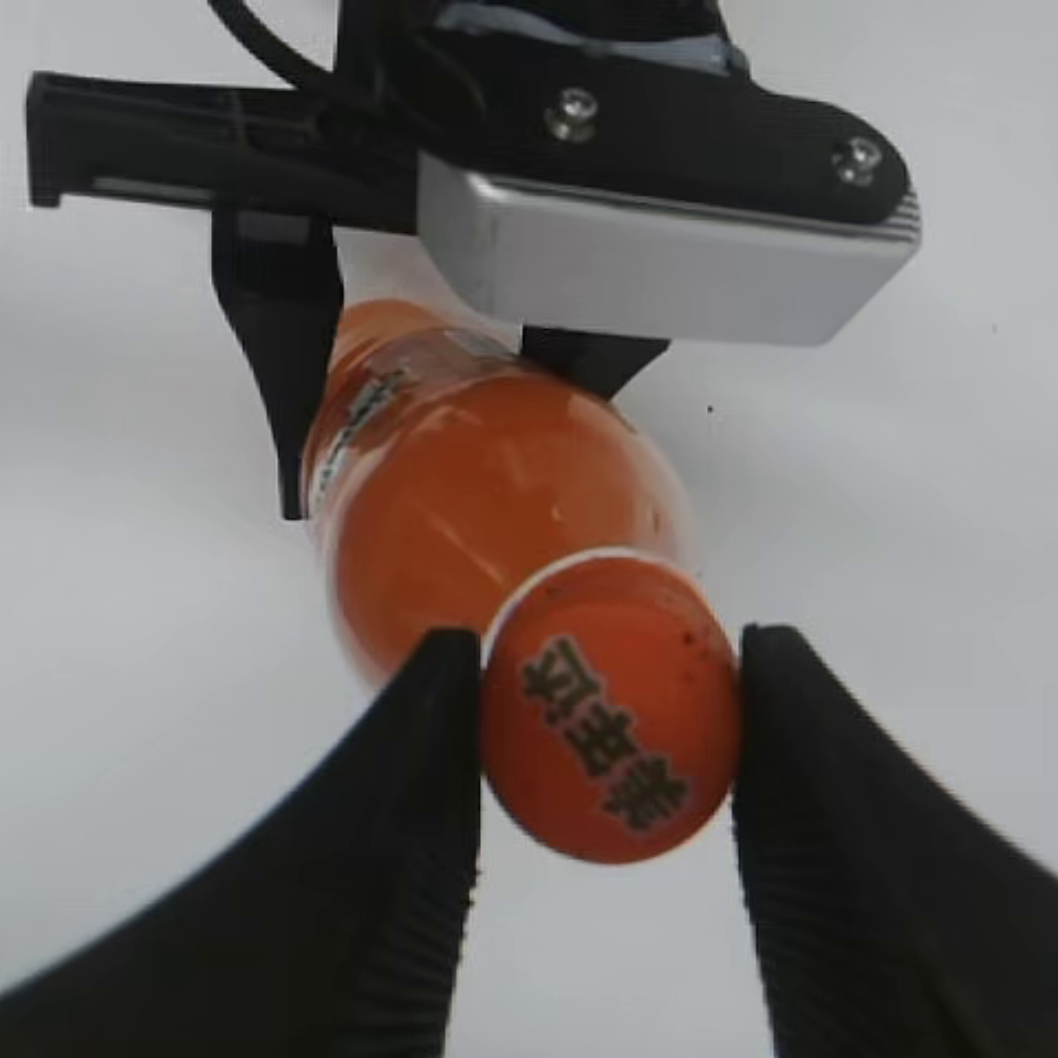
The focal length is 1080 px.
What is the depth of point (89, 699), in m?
0.326
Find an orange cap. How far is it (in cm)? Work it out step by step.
Location: (611, 715)
Endpoints: (610, 556), (610, 862)
Size in the image = 862 - 556 = 306 px
Real size ≈ 3.2 cm
Distance = focal length · real size / size in the image = 1080 · 3.2 / 306 = 11.3 cm
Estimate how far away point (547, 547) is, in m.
0.148
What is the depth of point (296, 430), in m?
0.226
